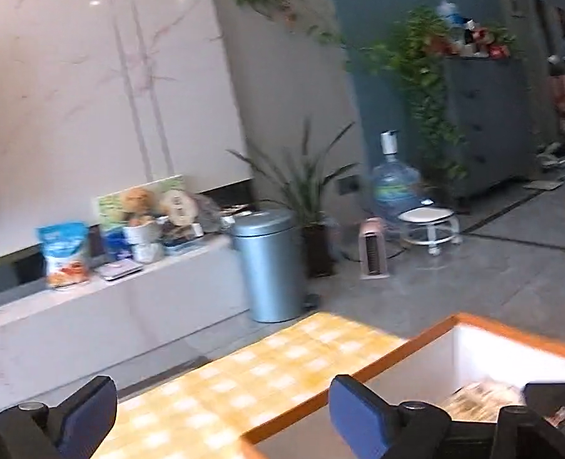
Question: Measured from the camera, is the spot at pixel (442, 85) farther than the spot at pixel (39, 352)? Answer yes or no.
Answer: Yes

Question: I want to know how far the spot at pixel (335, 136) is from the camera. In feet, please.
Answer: ~8 feet

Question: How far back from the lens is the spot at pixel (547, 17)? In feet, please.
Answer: ~12 feet

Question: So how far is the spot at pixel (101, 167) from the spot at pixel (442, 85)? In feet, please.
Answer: ~6 feet

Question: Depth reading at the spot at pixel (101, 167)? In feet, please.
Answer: ~6 feet

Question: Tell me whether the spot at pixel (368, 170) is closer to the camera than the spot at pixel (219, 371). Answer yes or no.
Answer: No

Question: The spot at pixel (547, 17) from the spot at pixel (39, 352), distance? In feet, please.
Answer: ~16 feet

